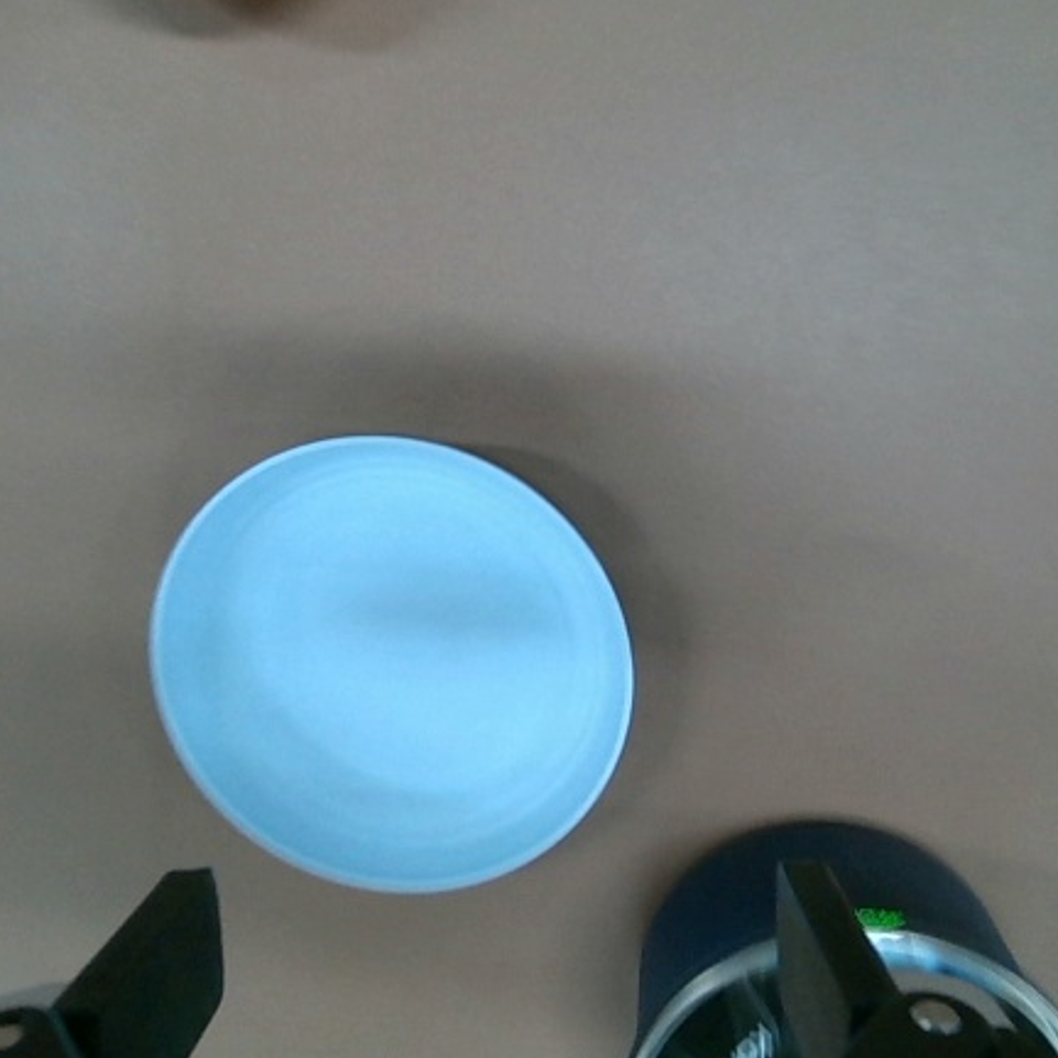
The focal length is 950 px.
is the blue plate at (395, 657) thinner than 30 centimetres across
Yep.
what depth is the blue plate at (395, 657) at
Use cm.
41.0 centimetres.
